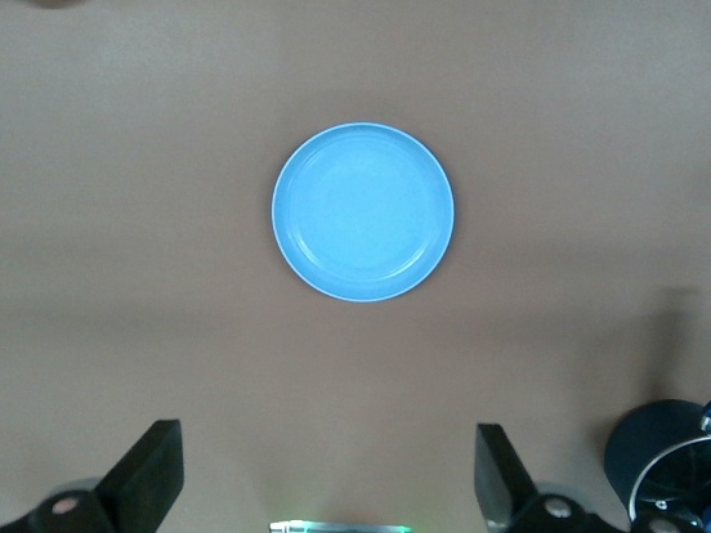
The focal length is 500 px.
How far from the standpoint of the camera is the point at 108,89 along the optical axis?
0.545 m

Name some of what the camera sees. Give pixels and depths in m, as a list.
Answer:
- blue plate [363, 210]: 0.564 m

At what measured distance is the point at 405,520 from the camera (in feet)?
2.247

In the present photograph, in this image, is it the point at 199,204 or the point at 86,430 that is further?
the point at 86,430

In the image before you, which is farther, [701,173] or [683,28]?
[701,173]

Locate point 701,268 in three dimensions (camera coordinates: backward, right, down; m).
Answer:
(-0.571, 0.405, 0.002)

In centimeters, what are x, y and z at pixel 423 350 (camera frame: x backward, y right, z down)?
(-61.4, 8.3, 10.3)

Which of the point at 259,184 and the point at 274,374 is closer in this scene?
the point at 259,184

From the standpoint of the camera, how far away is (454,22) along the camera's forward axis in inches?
20.11

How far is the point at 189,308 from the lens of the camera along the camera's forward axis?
61.2 centimetres

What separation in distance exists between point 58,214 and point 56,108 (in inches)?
4.73

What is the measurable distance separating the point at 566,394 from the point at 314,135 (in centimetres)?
44.1

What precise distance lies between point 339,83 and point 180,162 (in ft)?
0.655

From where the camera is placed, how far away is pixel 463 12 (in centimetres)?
50.8

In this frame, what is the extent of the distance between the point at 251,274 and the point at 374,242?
151mm

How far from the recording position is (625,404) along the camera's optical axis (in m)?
0.623

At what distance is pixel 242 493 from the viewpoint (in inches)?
26.91

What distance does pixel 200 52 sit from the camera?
0.530 m
